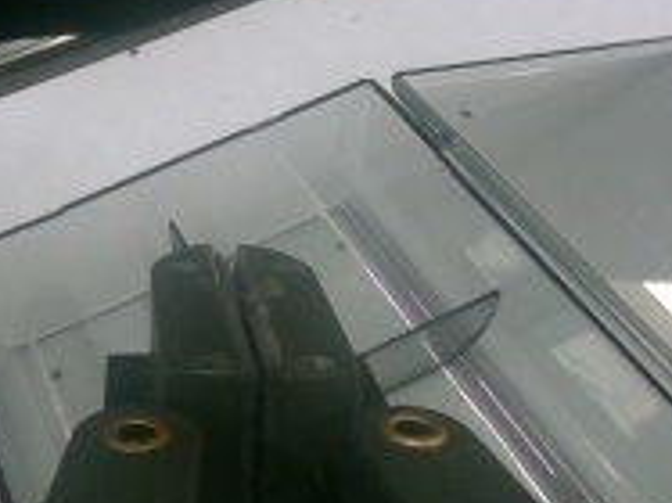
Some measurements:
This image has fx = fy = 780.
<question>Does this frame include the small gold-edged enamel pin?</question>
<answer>Nope.</answer>
<question>Which is farther out, the spot at pixel (x=551, y=127) or the box located at (x=1, y=335)? Reply in plain English.</question>
<answer>I think the spot at pixel (x=551, y=127).</answer>
<question>what depth is the spot at pixel (x=364, y=62) at
Reply in plain English.</question>
<answer>290 millimeters or so.</answer>
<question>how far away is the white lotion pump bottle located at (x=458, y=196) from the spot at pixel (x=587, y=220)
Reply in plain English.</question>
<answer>I can't answer that: there isn't a white lotion pump bottle in the photo.</answer>
<question>At what distance from the camera does the spot at pixel (x=23, y=414) appear? Reply in plain English.</question>
<answer>195 millimeters, roughly.</answer>
